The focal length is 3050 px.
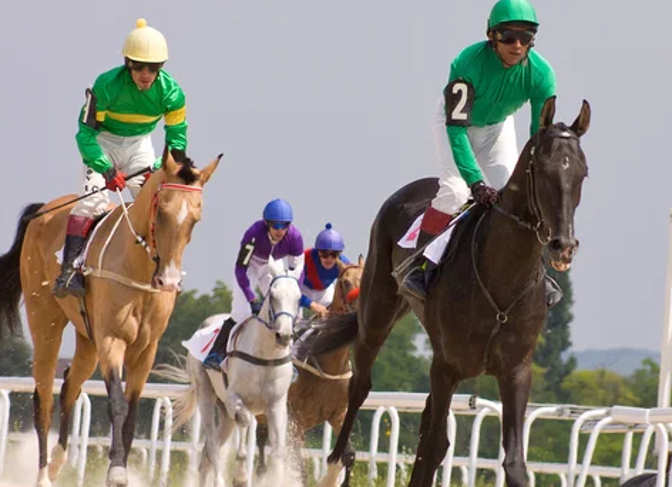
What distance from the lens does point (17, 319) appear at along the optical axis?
24355 millimetres

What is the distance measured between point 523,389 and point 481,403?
6.57 m

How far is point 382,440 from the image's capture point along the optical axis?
68540 mm

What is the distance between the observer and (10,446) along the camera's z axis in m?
31.1

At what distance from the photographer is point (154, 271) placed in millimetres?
18742

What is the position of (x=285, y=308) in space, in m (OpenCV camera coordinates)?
(-0.36, 0.46, 21.76)

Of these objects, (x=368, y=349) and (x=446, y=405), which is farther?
(x=368, y=349)

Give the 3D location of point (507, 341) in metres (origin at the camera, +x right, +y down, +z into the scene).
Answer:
(0.86, 0.49, 15.34)

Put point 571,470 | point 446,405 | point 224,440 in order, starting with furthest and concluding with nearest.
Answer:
point 224,440 > point 571,470 > point 446,405

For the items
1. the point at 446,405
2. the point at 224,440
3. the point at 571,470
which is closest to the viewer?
the point at 446,405

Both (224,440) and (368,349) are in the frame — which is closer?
(368,349)

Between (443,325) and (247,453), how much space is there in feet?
27.5

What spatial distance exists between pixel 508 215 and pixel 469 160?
113 cm

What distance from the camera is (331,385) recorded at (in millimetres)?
23290

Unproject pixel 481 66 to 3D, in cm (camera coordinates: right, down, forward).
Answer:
(81, -98, 1697)

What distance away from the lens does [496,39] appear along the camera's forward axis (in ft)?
54.8

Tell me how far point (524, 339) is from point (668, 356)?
8.57 m

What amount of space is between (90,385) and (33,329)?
561cm

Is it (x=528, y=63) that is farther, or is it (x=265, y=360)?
(x=265, y=360)

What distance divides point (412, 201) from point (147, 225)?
164 cm

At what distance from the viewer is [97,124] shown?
20465mm

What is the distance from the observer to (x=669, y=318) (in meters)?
24.2

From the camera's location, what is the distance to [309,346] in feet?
73.4
